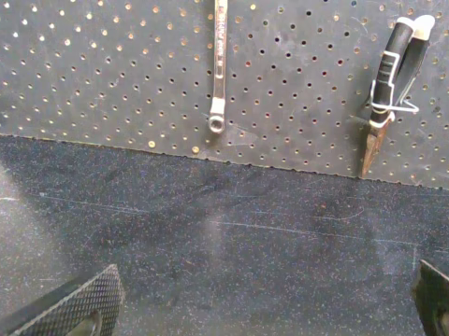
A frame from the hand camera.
[request] How far must I push the gripper forward so the fingertips line up with the wrench located at (217, 64)?
A. 70 inches
B. 18 inches
C. 36 inches
D. 9 inches
[reply] D
[request] hmm, the wrench located at (217, 64)... left of my hand or right?
A. left
B. right
[reply] A
